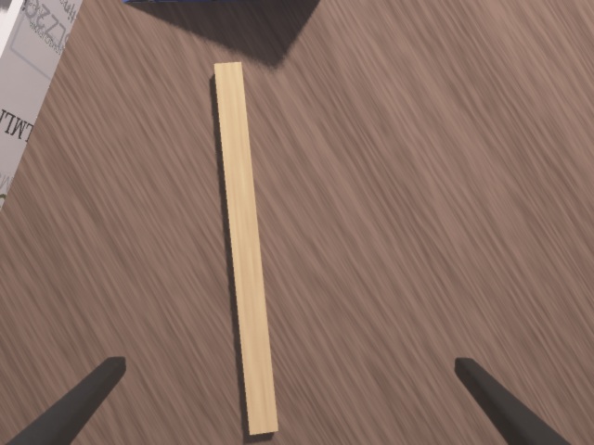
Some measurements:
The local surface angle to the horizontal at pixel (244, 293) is 0°.
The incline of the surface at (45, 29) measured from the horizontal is 90°.
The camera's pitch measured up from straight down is 5°.
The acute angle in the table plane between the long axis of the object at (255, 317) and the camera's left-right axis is 84°.
